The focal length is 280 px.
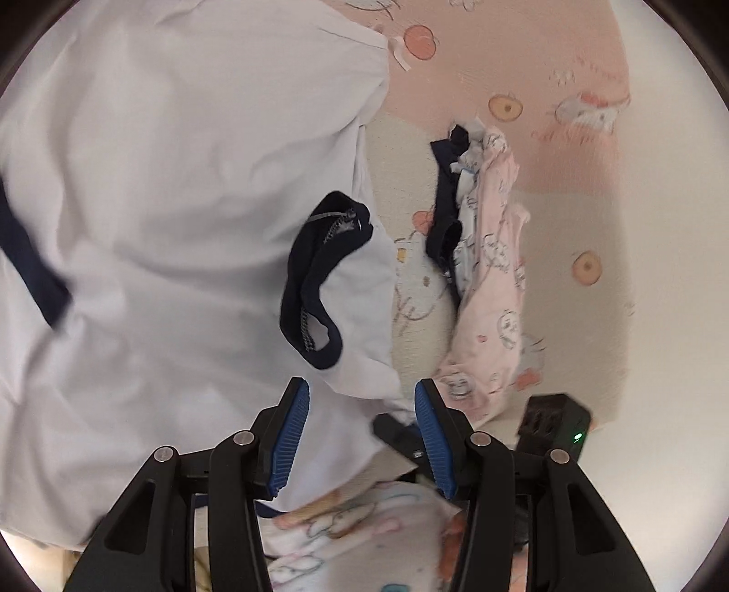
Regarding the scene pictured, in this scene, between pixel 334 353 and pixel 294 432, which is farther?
pixel 334 353

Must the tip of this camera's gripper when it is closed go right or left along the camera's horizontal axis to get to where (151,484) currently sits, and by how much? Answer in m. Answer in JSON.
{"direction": "left", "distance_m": 0.058}

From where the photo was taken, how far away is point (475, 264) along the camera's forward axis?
0.294m

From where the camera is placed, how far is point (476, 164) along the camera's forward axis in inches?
12.31

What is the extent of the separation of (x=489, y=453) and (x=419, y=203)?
0.285 m

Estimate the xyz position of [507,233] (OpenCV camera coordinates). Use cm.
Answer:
(18.9, -9.3, 31.6)

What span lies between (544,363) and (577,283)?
0.150 metres

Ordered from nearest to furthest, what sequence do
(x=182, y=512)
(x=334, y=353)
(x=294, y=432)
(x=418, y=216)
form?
(x=182, y=512) → (x=294, y=432) → (x=334, y=353) → (x=418, y=216)

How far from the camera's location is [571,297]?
381mm

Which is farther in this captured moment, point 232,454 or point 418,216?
point 418,216

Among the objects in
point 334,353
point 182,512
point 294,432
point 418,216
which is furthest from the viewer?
point 418,216

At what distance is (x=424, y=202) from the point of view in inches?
11.99

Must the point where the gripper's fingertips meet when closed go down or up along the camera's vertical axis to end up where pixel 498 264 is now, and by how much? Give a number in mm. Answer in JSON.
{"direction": "up", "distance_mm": 85}

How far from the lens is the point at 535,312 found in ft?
1.390

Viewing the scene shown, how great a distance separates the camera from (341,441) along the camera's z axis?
199 millimetres

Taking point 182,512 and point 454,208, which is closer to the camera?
point 182,512

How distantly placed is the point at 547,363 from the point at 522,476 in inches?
16.86

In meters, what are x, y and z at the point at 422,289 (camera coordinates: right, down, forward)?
(0.065, -0.018, 0.292)

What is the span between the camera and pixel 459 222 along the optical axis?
0.978ft

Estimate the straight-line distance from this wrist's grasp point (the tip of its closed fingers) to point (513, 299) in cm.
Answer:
26.4

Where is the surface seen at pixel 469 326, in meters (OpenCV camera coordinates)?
(0.117, 0.022, 0.285)

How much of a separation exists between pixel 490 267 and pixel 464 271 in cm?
3.5

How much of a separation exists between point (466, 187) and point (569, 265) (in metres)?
0.257

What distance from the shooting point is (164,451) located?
63 millimetres

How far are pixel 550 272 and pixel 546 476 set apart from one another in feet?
1.534

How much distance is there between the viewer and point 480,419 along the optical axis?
0.917 feet

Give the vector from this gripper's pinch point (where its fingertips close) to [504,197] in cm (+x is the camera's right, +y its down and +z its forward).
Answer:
(19.0, -17.9, 18.5)
